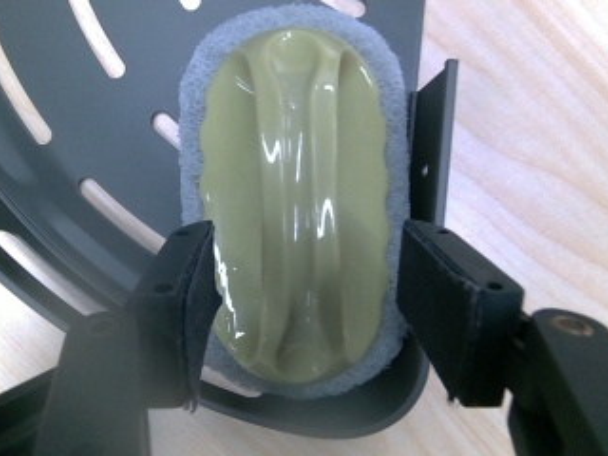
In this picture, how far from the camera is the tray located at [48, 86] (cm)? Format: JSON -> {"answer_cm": 15.9}
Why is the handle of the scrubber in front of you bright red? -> The scrubber's handle isn't red; it's olive green.
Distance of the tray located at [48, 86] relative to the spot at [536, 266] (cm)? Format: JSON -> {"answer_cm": 21.2}
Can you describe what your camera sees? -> Two dark gripper fingers are on either side of a scrubber with a glossy green handle and a grey-blue sponge edge, over a dark slotted tray on a pale wood-grain surface.
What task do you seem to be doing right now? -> Gripping or placing a scrubber
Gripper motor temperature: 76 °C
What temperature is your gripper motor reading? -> 76 °C
